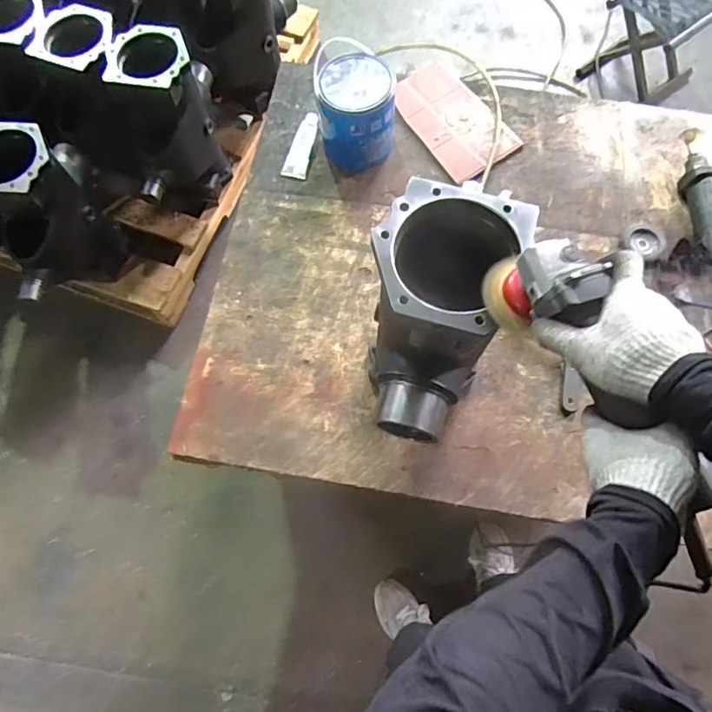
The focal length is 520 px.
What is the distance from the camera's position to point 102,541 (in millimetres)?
1324

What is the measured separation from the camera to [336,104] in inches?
37.67

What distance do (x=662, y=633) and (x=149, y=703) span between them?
1.217 meters

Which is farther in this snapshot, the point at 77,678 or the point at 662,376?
the point at 77,678

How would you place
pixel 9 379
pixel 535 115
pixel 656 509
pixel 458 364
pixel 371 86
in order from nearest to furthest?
pixel 656 509
pixel 458 364
pixel 371 86
pixel 535 115
pixel 9 379

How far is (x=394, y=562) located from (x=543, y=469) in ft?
2.458

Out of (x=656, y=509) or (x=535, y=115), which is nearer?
(x=656, y=509)

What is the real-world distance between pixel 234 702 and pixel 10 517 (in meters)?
0.716

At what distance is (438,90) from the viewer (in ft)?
3.734

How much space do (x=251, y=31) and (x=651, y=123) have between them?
3.242 feet

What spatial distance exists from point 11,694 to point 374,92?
1.510 metres

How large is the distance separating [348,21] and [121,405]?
153.7 cm

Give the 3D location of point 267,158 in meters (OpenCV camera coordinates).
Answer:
(-0.184, -0.412, 1.087)

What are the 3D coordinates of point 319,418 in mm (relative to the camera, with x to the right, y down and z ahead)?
(-65, 112, 924)

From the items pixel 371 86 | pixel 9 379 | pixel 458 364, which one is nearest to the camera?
pixel 458 364

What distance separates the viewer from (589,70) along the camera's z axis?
5.796ft

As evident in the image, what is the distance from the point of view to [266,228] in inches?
40.78

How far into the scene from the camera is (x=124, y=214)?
1.473m

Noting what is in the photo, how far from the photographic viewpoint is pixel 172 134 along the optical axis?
1.148m

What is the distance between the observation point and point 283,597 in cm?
128.5

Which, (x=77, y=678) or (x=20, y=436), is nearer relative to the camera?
(x=77, y=678)

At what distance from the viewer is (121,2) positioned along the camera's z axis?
1359 millimetres

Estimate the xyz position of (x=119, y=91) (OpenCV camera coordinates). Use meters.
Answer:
(-0.507, -0.566, 1.115)
